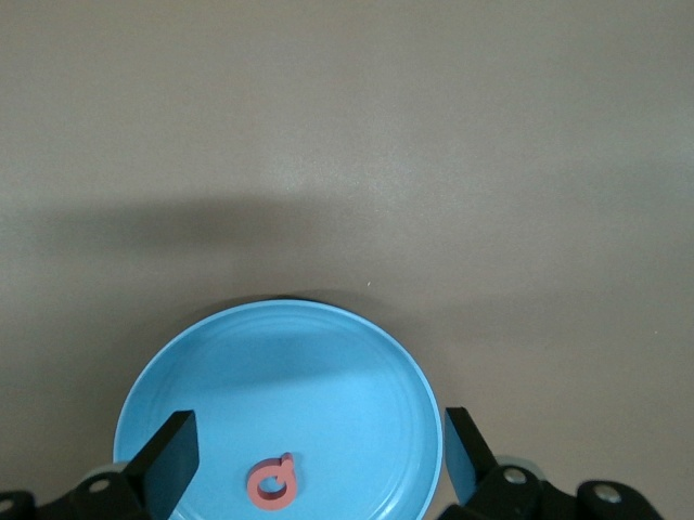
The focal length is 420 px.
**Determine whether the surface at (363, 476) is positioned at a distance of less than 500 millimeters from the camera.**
yes

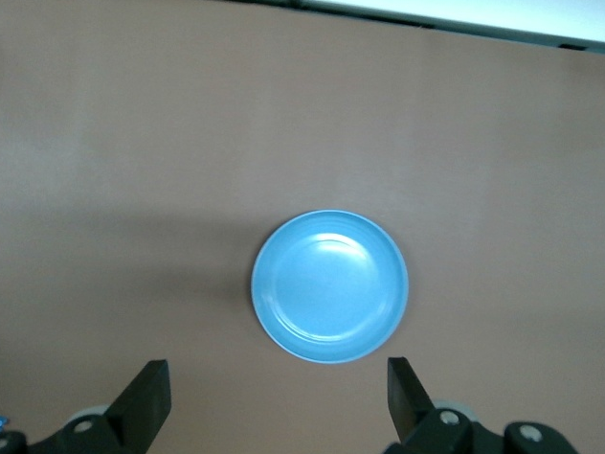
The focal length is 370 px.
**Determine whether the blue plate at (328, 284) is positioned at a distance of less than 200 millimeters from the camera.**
no

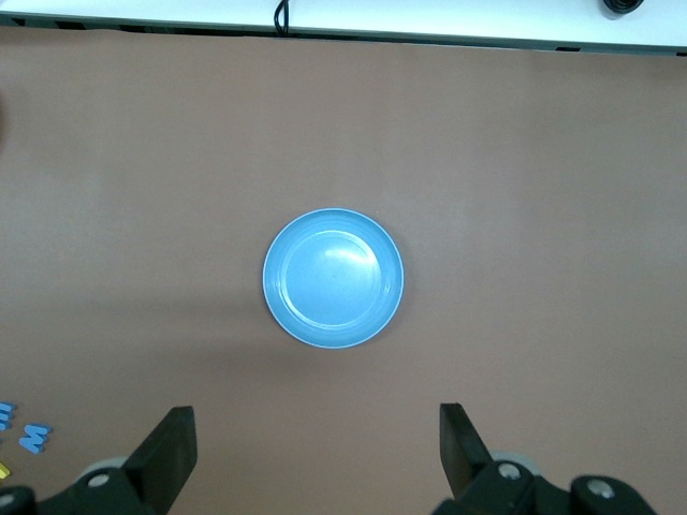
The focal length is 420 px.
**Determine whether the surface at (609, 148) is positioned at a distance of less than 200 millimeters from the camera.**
no

